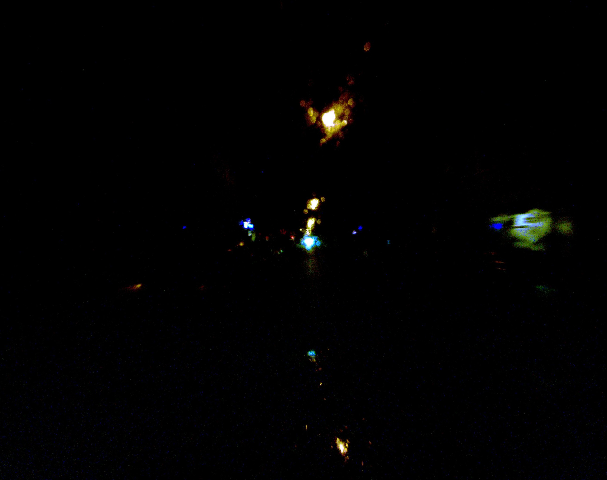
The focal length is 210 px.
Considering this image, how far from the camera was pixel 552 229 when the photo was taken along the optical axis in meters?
8.12

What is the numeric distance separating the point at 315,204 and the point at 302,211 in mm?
3556

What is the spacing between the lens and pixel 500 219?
10870 millimetres

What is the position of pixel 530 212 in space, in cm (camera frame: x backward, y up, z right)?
(-899, 123, 953)

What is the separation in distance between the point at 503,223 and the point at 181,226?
1510 centimetres

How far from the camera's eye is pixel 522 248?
940cm

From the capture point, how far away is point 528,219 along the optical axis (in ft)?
35.6

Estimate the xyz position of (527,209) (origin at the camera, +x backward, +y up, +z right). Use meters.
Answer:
(-8.90, 1.37, 9.32)

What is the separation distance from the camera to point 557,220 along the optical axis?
839 cm

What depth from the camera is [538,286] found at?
4.31 meters

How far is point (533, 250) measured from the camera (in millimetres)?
8765

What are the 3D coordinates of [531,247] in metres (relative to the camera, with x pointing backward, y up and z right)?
(-8.89, -0.19, 9.43)

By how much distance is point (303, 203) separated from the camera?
43.5 meters

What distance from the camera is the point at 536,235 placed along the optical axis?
8.69m
